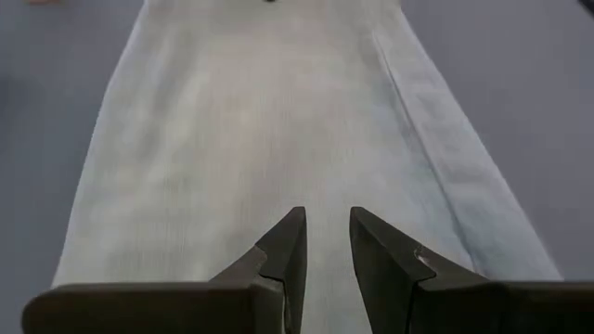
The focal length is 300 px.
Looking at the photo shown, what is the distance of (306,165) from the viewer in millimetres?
216

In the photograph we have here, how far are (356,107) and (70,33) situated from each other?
0.329 metres

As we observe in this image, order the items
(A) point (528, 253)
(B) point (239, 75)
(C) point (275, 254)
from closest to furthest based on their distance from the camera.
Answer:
1. (C) point (275, 254)
2. (A) point (528, 253)
3. (B) point (239, 75)

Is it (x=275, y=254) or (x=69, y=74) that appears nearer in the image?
(x=275, y=254)

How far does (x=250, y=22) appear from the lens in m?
0.306

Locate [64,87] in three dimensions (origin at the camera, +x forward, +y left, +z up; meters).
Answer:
(0.282, 0.224, 0.078)

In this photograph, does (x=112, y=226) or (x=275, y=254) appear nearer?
(x=275, y=254)

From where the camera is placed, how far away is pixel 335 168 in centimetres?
21.3

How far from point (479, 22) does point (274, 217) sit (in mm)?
270

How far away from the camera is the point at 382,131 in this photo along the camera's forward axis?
228 millimetres

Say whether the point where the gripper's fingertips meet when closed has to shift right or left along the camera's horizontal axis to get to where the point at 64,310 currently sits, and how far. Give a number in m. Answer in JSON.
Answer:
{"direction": "left", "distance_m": 0.039}

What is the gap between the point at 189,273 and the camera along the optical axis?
0.183 metres

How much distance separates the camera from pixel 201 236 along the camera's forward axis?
7.65 inches

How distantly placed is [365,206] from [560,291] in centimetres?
16.3

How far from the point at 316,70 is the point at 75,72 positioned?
0.781 ft

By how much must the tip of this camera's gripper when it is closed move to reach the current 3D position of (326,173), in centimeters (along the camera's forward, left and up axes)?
(10.2, -0.9, 1.6)

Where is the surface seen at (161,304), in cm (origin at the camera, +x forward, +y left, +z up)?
(3.6, 1.7, -1.6)

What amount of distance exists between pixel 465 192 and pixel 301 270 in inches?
6.23

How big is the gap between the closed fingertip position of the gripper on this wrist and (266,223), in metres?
0.094

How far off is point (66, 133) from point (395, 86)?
28.1 centimetres

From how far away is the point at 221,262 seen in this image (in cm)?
18.4

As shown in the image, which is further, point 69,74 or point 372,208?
point 69,74

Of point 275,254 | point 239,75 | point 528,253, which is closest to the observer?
point 275,254

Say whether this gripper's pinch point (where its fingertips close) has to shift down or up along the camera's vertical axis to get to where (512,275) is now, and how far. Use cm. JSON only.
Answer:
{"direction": "down", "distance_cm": 4.1}

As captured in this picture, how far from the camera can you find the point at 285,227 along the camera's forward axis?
8.6 cm

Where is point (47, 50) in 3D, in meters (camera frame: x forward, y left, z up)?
(0.316, 0.268, 0.126)

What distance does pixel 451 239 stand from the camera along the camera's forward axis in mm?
182
